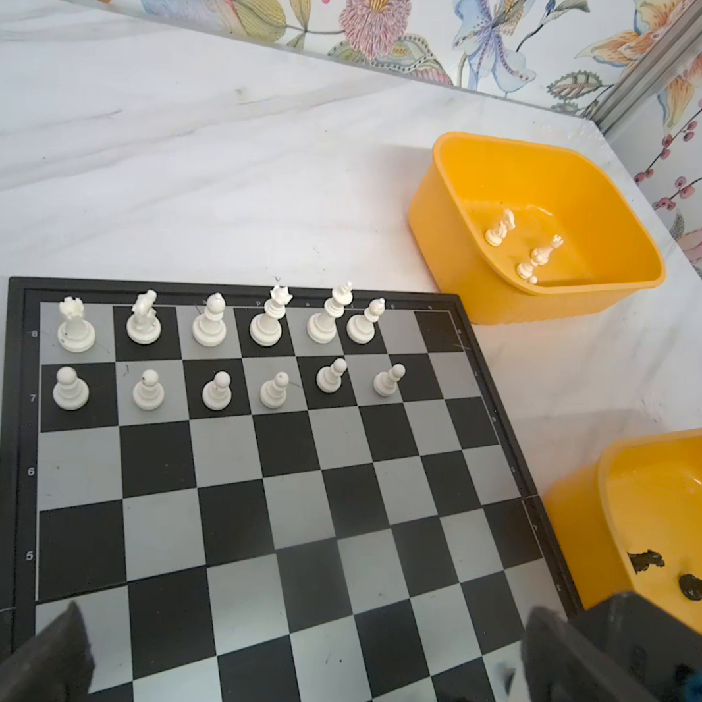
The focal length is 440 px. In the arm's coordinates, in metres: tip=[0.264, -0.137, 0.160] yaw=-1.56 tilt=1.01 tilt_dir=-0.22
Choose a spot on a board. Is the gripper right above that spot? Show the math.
Board: pixel (307, 560)
Where the gripper would land: (205, 644)
Offset right in the image ~ 0.049 m
Offset up in the image ~ 0.035 m
Image right, in the arm's axes = (cos(yaw), sin(yaw)) = (cos(-1.56), sin(-1.56)) = (0.011, -1.000)
Image up, in the arm's axes = (-sin(yaw), cos(yaw)) = (1.000, 0.011)
Move = offset right * image right + offset up * image up = 0.049 * (0.011, -1.000) + 0.035 * (1.000, 0.011) = (0.036, -0.049) m
New position = tip + move = (0.264, -0.137) + (0.036, -0.049) = (0.300, -0.186) m
Distance to move = sqrt(0.036**2 + (-0.049)**2) = 0.061 m
Lined up (within 0.02 m)? 0.061 >= 0.02, so no
